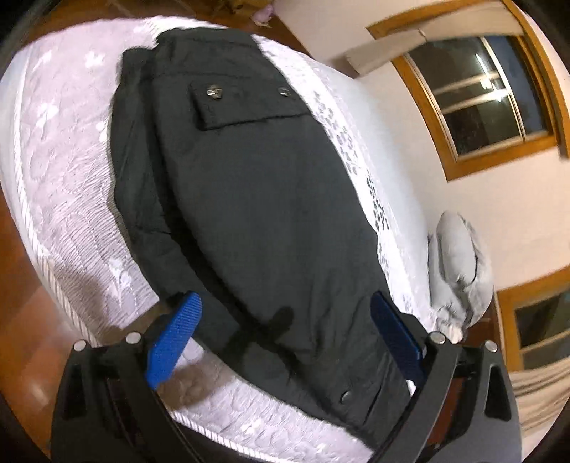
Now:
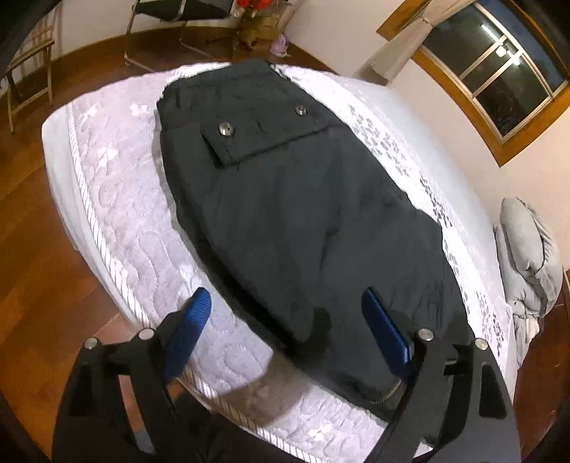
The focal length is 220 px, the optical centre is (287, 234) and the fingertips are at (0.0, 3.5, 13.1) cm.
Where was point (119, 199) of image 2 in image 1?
[51, 171]
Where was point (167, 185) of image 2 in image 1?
[105, 156]
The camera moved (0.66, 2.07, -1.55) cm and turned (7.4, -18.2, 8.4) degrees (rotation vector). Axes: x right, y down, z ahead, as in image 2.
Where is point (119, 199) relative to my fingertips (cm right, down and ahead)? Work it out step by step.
Match in image 1: (51, 171)
Lens distortion: too large to triangulate
Estimated depth ≈ 14.1 cm
Right of the camera ≈ -13.8 cm
Down from the camera ≈ -2.9 cm
Offset = (right, down, depth) - fingertips = (-13.8, -2.9, 14.1) - (0.0, 3.5, 13.1) = (-13.8, -6.4, 1.0) cm
Between the fingers? no
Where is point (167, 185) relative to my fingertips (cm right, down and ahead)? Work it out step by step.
Match in image 1: (105, 156)
Lens distortion: too large to triangulate
Estimated depth ≈ 16.1 cm
Right of the camera ≈ -10.0 cm
Down from the camera ≈ -4.1 cm
Offset = (right, down, depth) - fingertips = (-10.0, -4.1, 16.1) - (0.0, 3.5, 13.1) = (-10.0, -7.6, 3.0) cm
Between the fingers? no
